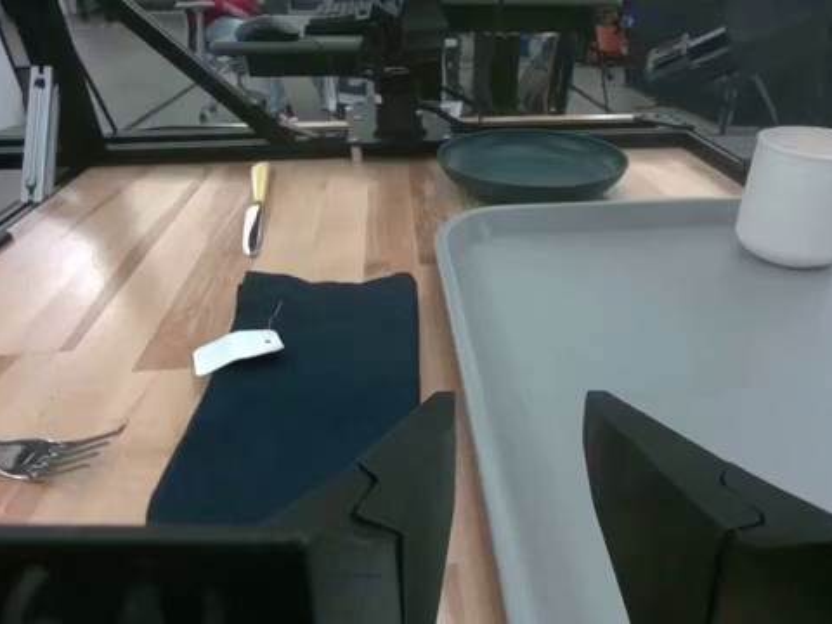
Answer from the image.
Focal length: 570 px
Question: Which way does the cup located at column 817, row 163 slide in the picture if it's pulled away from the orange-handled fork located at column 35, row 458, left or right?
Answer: right

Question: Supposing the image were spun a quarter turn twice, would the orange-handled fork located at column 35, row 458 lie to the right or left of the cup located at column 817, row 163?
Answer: right

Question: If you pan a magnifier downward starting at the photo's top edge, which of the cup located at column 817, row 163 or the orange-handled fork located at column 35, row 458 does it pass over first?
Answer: the cup

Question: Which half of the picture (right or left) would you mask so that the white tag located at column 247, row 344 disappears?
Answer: left

